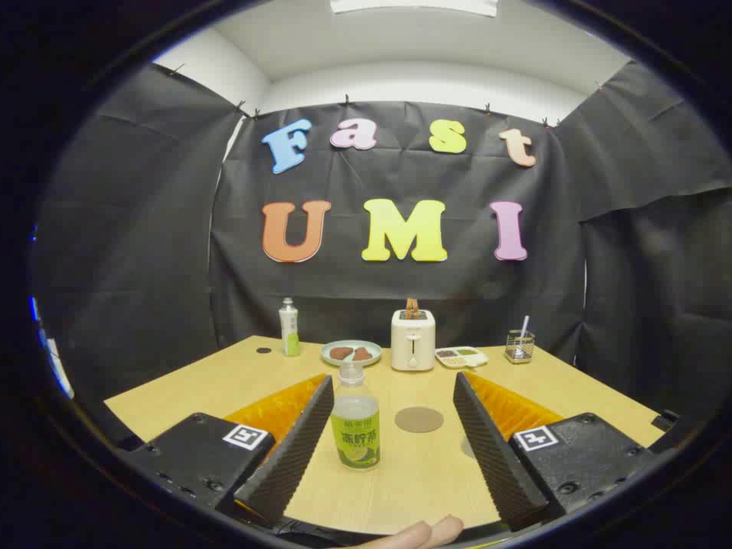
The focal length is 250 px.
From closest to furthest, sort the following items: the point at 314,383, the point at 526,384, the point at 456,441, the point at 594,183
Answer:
the point at 314,383, the point at 456,441, the point at 526,384, the point at 594,183

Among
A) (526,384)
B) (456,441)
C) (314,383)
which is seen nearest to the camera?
(314,383)

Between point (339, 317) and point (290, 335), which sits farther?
point (339, 317)

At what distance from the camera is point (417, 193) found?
970mm

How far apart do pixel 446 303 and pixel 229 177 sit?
121.0 cm

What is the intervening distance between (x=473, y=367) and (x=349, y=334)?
507mm

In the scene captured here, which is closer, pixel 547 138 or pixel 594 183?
pixel 594 183

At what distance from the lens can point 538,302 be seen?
87.2 cm

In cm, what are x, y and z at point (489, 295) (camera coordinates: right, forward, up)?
(50.0, 90.5, -9.7)

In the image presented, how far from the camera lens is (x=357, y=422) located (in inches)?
8.81

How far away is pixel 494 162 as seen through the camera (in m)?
0.927

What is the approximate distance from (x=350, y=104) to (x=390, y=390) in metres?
1.470

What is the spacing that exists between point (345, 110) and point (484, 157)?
77.7 cm

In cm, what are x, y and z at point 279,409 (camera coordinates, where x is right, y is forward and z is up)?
(-4.6, 10.0, -7.6)

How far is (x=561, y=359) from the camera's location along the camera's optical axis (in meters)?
0.826

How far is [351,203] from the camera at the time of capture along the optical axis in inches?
39.14

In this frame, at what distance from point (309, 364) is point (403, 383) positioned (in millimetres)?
294

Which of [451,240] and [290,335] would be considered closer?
[290,335]

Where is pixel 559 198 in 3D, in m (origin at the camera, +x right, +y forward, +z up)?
(0.923, 0.863, 0.442)

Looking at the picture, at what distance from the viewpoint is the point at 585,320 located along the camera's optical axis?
30.95 inches

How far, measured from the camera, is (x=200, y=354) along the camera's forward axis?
0.850 m

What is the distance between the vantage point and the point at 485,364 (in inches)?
25.55

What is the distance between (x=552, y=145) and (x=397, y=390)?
1543mm
